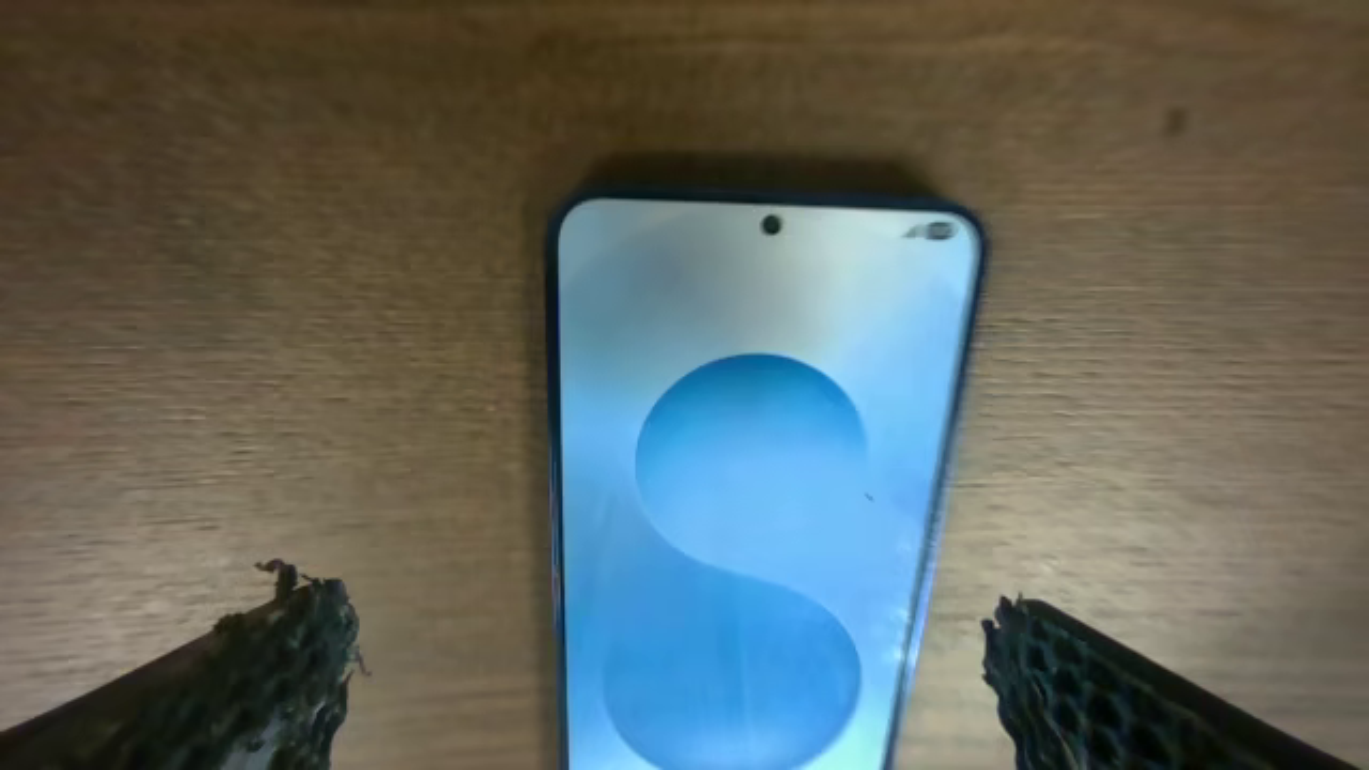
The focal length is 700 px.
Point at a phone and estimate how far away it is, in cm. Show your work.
Position in the image: (762, 313)
Edges: (552, 481), (942, 481)
Apparent size = 942 - 552 = 390 px
Real size ≈ 7.5 cm
Distance from the camera = focal length * real size / apparent size = 700 * 7.5 / 390 = 13.5 cm
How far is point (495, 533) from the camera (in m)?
0.145
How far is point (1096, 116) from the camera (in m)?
0.123
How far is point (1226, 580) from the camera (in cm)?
15.6
